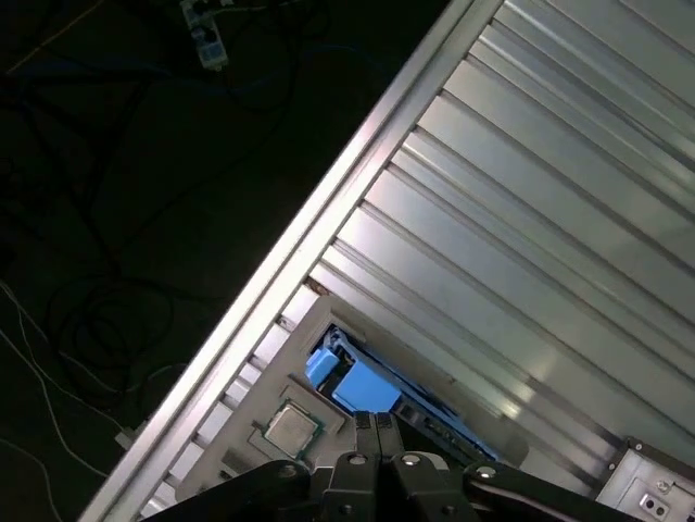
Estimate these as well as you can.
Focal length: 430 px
### When you look at this photo, can you tell me which of the two, the point at column 355, row 387 or the little processor chip at column 290, row 427, is positioned farther away from the camera that took it?
the little processor chip

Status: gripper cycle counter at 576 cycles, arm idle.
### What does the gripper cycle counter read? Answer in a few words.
576 cycles

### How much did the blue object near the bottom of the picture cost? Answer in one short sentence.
I can't tell its price from the photo.

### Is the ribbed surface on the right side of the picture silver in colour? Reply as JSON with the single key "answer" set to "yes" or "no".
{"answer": "yes"}

### How far is the spot at column 272, row 78 from where the picture was taken? (in centimeters)
about 119.8 centimeters

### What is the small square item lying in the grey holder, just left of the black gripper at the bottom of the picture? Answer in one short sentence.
It is a computer processor chip with a silver metal top.

### quick check: the spot at column 137, row 310 or the grey fixture plate at column 285, row 364 closer to cam?
the grey fixture plate at column 285, row 364

